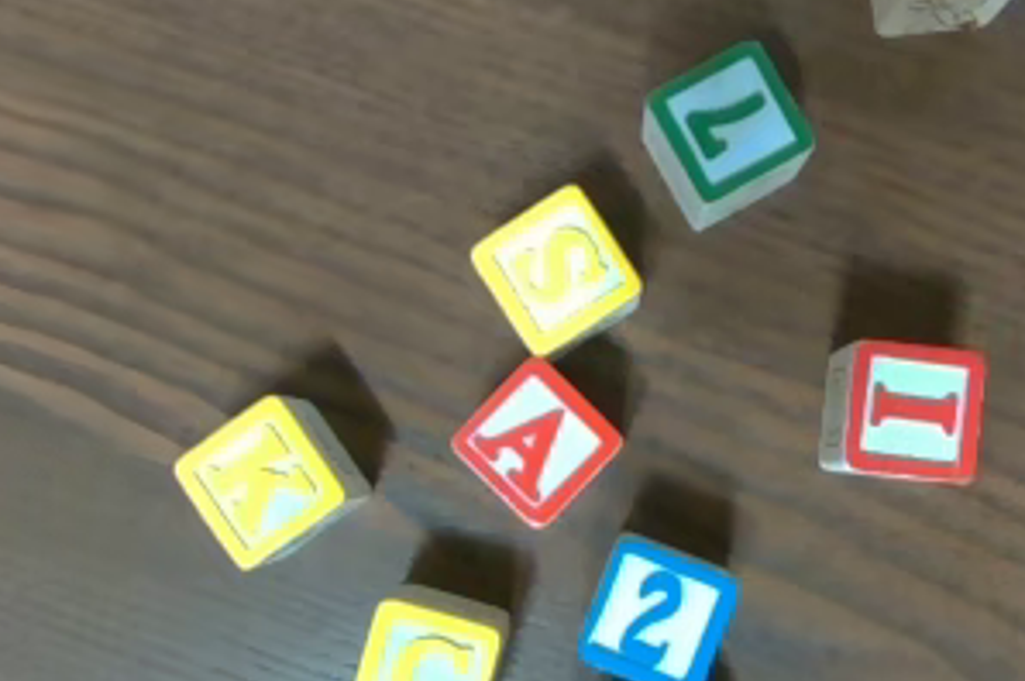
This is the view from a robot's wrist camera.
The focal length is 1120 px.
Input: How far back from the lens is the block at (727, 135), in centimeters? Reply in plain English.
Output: In this image, the depth of the block at (727, 135) is roughly 25.7 centimeters.
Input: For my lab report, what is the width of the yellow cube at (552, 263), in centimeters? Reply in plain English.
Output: The span of the yellow cube at (552, 263) from edge to edge is 3.0 centimeters.
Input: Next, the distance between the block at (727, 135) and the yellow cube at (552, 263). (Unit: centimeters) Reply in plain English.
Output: The vector from the block at (727, 135) to the yellow cube at (552, 263) has a length of 5.0 centimeters.
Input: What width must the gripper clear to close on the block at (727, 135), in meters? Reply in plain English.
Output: The estimated width of the block at (727, 135) is 0.033 meters.
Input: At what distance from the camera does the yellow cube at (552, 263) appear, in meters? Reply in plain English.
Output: The depth of the yellow cube at (552, 263) is 0.257 meters.
